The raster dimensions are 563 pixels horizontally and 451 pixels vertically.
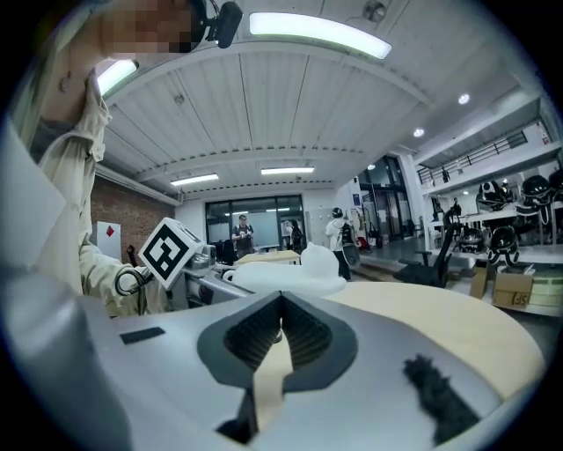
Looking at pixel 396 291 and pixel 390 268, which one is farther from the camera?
pixel 390 268

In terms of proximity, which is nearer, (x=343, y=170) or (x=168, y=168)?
(x=168, y=168)

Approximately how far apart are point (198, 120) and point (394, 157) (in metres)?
8.116

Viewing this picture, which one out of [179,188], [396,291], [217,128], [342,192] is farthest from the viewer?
[342,192]

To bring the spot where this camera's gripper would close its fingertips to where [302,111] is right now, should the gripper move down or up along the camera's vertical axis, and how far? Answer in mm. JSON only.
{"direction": "up", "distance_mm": 1795}

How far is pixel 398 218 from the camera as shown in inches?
191.26

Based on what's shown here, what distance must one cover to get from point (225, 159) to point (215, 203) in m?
2.314

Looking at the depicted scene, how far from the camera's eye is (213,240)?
4225mm

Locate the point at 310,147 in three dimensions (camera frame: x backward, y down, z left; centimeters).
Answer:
(-259.1, -166.5, -56.3)

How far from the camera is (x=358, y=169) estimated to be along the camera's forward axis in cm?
313.0

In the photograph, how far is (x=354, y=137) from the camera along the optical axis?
226.6 centimetres

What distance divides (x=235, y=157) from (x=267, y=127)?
90.7 cm

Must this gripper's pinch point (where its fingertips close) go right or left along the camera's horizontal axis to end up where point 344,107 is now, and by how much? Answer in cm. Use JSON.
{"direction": "right", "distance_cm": 93.8}

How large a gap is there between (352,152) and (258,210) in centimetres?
325.6

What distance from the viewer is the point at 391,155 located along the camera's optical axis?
5.147m

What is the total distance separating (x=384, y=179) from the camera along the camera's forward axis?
5.007 metres

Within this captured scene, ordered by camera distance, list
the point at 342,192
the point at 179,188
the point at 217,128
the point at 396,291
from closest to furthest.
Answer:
the point at 396,291 < the point at 217,128 < the point at 179,188 < the point at 342,192

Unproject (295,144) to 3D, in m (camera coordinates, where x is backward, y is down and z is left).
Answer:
(-2.491, -1.652, -0.232)

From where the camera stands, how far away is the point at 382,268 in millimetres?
2573

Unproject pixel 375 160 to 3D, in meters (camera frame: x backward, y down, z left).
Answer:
(-2.639, -1.543, -2.190)

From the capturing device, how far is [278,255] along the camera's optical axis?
2.371m

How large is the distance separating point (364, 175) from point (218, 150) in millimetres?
5406

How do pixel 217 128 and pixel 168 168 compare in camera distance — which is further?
pixel 168 168

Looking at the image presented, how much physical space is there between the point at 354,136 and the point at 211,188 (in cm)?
433.3

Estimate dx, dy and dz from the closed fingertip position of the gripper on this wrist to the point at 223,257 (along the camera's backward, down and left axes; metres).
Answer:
(-3.954, 1.013, 1.984)

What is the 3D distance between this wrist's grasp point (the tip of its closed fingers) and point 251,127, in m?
2.533

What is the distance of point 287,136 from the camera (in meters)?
2.217
